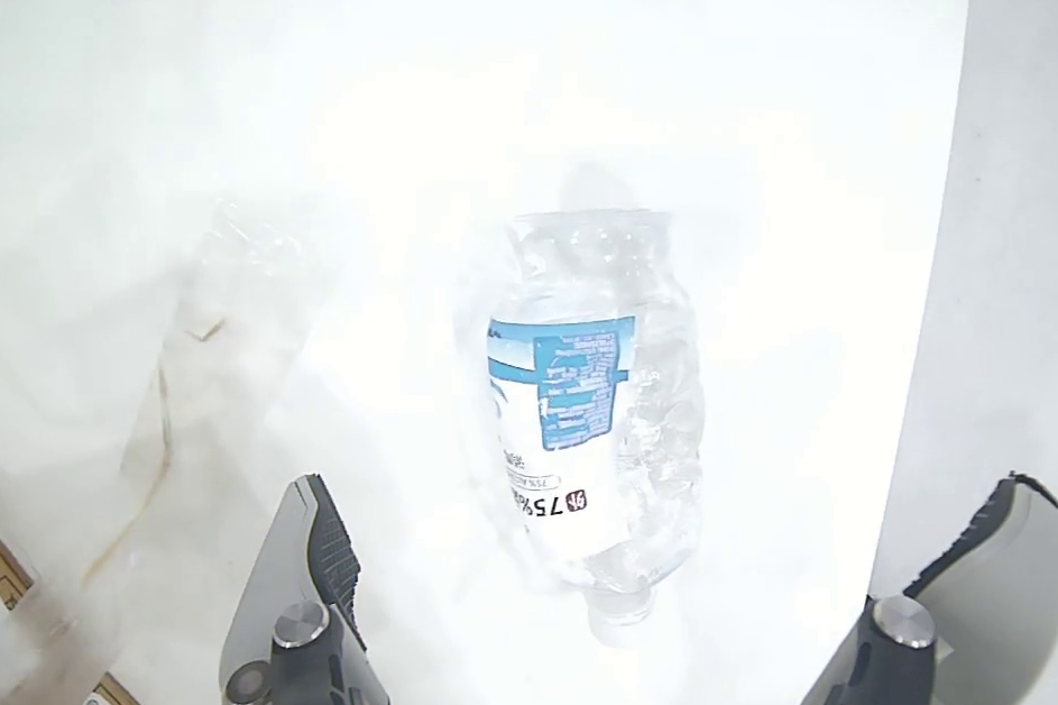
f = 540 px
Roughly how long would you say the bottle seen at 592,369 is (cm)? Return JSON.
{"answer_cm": 18.0}
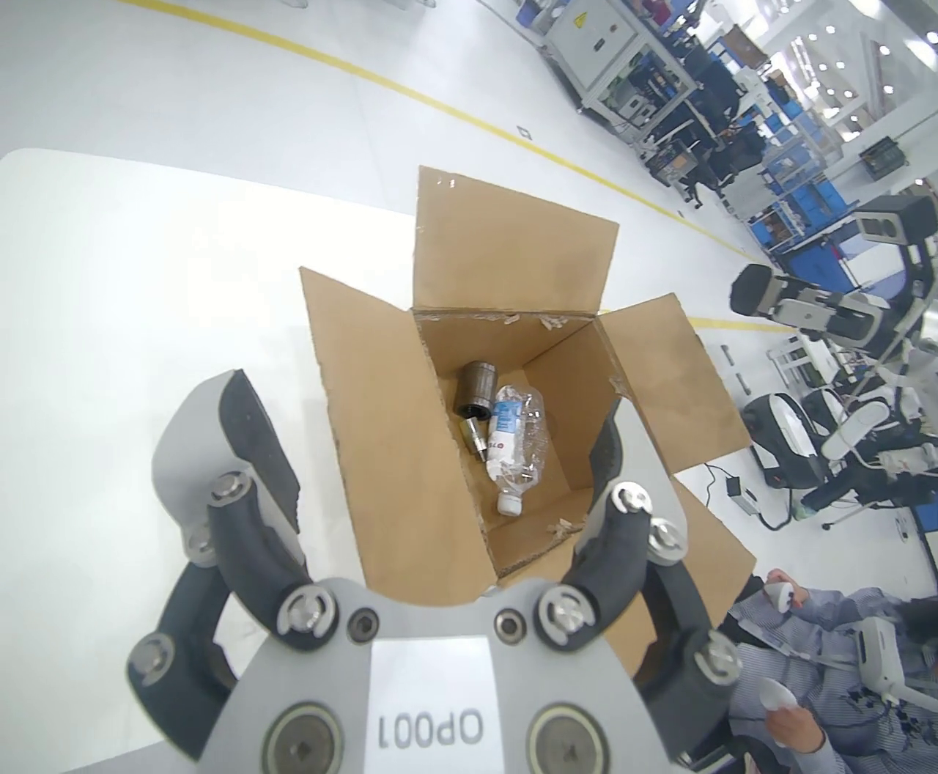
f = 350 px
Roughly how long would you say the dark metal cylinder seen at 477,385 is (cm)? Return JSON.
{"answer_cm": 8.1}
